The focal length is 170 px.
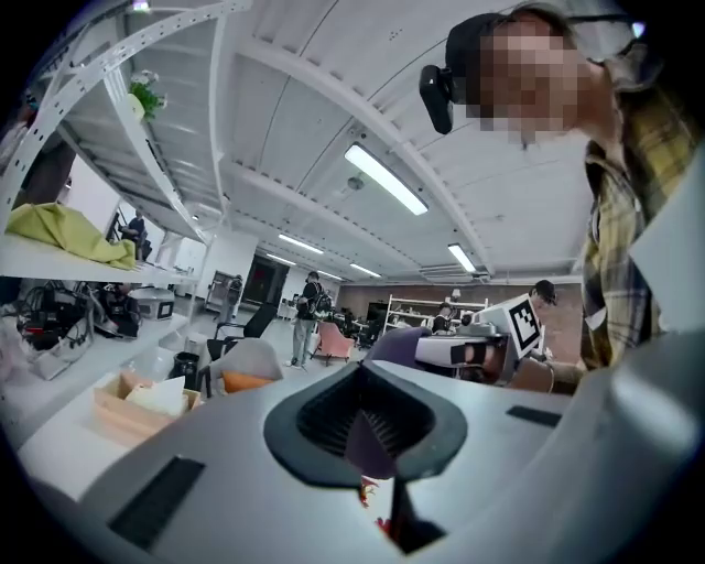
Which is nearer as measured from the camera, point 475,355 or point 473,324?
point 475,355

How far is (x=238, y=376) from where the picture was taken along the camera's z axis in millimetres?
827

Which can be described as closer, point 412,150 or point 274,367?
point 274,367

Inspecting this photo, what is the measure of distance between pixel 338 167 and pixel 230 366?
95.98 inches

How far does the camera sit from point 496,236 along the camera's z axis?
236.1 cm

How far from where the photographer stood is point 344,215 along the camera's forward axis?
10.284ft

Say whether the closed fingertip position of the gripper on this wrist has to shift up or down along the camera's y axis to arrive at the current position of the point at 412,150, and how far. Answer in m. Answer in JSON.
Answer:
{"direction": "up", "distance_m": 1.408}

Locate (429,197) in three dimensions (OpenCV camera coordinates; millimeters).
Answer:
(1050, -1197, 2114)

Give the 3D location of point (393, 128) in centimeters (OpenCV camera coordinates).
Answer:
(36.7, -146.7, 123.5)

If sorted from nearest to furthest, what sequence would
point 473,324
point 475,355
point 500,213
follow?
point 475,355 → point 473,324 → point 500,213

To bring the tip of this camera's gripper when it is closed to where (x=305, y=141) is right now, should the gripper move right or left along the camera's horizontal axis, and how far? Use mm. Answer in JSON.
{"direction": "left", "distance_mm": 612}

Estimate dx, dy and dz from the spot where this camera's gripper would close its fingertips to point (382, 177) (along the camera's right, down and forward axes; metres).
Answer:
(0.279, -1.140, 1.456)

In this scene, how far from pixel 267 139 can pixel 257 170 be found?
2.475 feet

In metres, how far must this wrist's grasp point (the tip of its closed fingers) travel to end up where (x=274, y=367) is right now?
1.111

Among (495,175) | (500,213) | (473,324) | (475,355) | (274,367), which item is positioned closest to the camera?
(475,355)

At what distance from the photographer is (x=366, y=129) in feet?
4.502

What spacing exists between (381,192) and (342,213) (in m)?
1.014

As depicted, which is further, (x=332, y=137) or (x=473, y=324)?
(x=332, y=137)

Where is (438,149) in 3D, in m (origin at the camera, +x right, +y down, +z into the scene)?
(0.879, -1.395, 1.368)

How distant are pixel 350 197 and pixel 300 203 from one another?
35.68 inches

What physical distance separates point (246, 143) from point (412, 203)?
240.5 cm

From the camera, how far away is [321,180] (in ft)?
7.478

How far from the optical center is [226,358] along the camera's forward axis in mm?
825

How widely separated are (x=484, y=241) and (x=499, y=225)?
59.8cm

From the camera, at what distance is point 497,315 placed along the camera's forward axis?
17.2cm

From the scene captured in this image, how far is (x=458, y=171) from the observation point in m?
1.540

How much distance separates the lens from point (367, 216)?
118.34 inches
